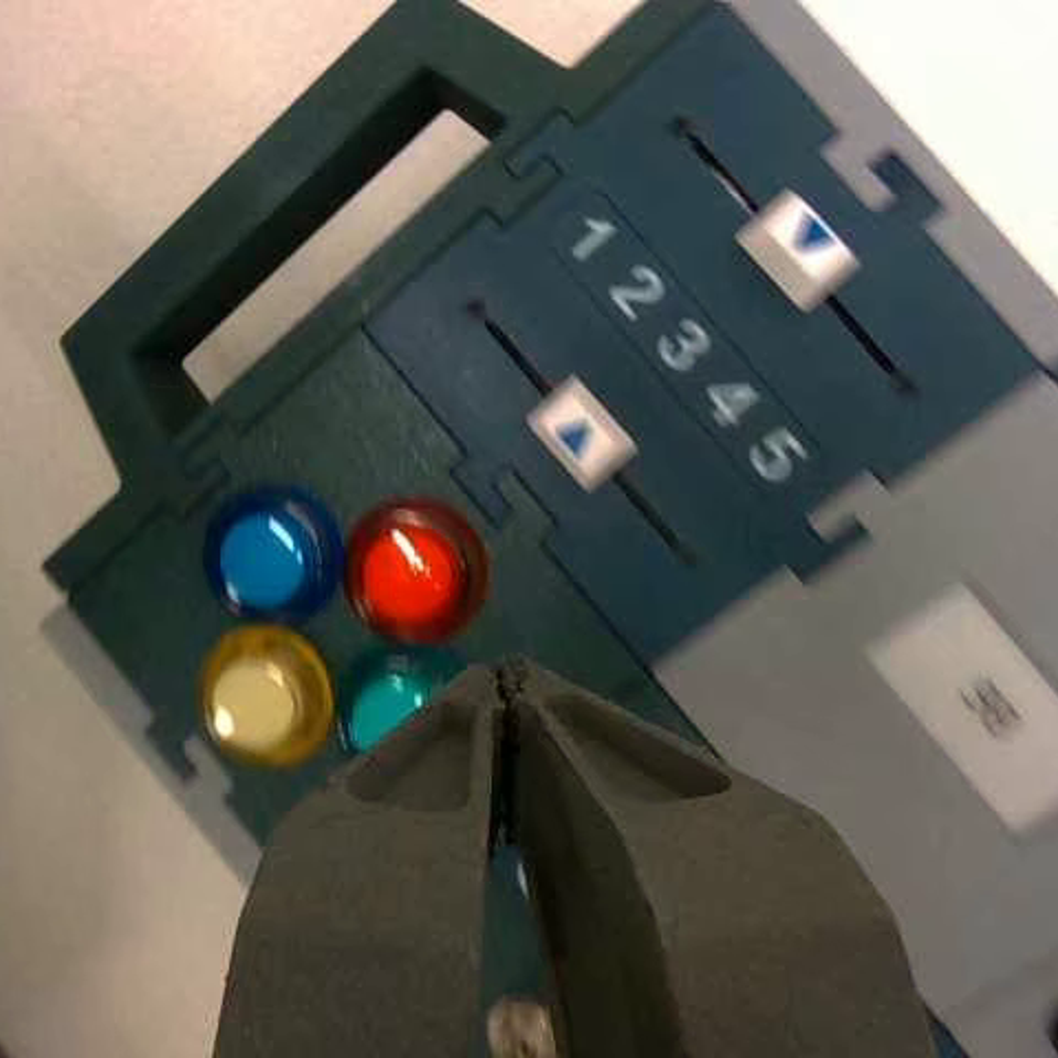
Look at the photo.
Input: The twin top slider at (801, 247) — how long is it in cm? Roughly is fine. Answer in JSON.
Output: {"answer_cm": 2}
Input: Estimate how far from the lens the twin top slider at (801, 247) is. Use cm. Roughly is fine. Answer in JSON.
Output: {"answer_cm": 18}
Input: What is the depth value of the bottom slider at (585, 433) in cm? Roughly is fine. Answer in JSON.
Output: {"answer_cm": 20}
